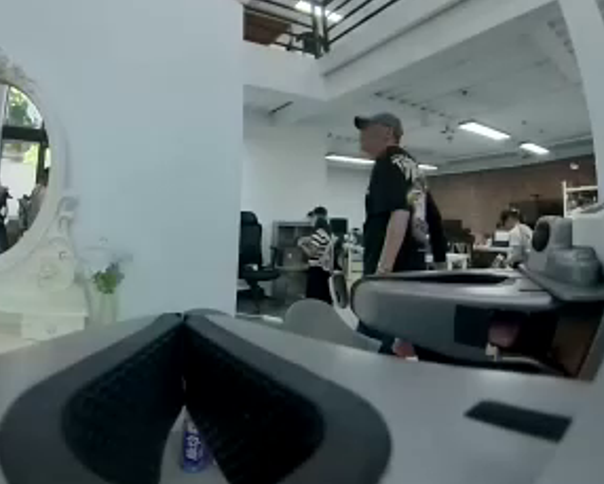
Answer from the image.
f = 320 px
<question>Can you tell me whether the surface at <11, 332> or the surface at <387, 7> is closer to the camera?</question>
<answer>the surface at <11, 332></answer>
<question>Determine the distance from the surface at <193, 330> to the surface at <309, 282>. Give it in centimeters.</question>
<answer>~468.3 centimetres</answer>
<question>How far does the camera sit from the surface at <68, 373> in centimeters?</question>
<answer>~6.4 centimetres</answer>
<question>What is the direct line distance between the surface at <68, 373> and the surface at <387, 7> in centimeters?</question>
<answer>~367.2 centimetres</answer>
